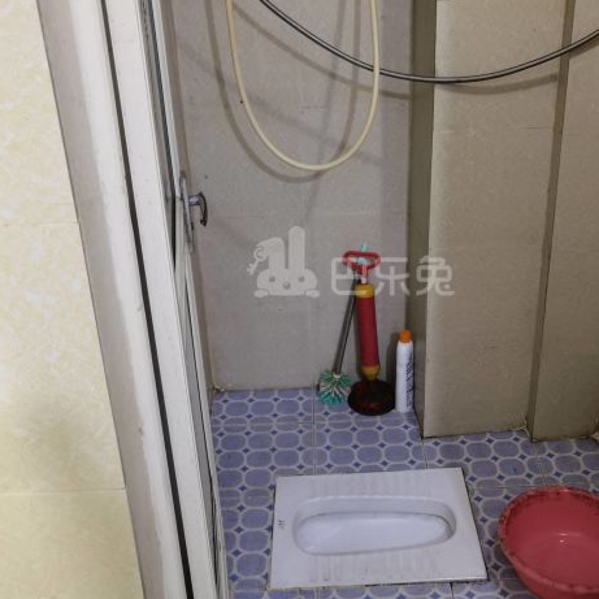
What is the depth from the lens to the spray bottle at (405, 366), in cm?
234.9
